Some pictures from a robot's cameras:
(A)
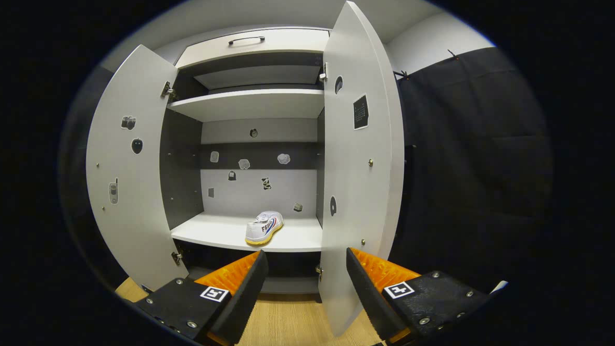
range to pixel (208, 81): 20 inches
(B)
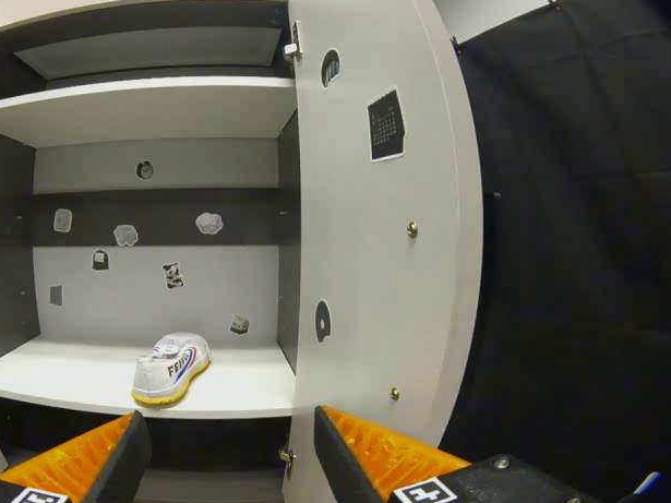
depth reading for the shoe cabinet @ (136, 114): 17 inches
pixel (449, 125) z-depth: 6 inches
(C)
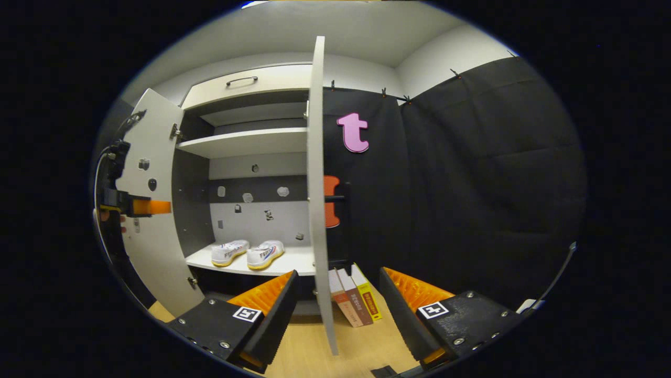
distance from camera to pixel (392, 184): 38 inches
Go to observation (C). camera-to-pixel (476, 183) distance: 23 inches
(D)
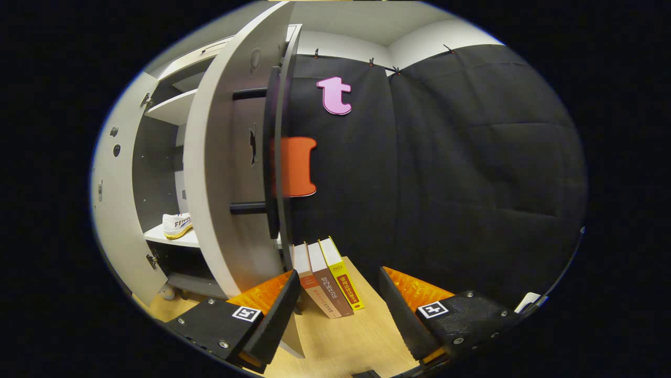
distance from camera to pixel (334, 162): 32 inches
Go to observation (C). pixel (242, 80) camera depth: 16 inches
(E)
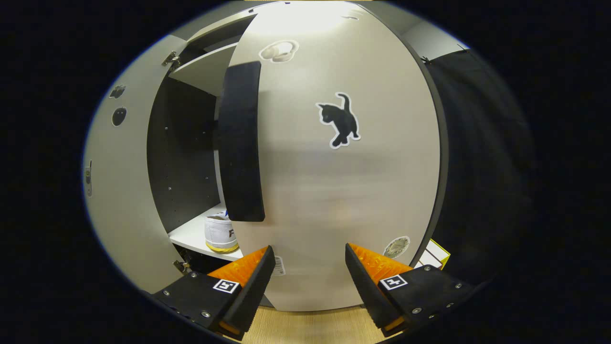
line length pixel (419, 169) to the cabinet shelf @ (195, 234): 17 inches
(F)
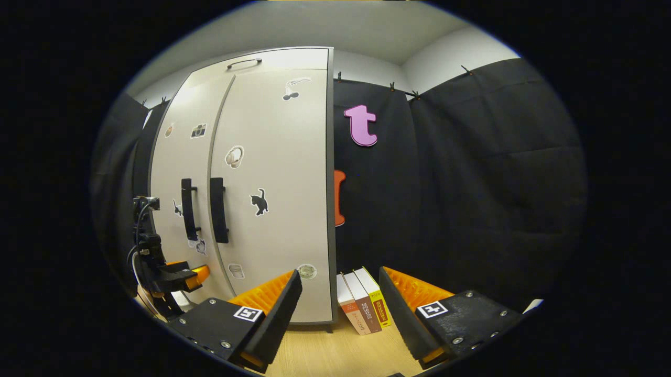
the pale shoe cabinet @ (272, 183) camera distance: 12 inches
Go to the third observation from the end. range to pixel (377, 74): 33 inches
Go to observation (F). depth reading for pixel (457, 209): 27 inches
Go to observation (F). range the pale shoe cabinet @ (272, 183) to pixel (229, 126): 8 inches
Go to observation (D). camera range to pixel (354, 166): 33 inches
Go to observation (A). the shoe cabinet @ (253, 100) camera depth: 17 inches
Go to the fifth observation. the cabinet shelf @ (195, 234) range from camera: 10 inches
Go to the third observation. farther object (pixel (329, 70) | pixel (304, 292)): Pixel (329, 70)
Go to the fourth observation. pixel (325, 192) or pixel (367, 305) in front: Pixel (367, 305)
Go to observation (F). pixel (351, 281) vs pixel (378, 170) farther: Pixel (378, 170)
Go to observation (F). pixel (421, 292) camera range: 3 inches
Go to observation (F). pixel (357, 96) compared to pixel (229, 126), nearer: Pixel (229, 126)
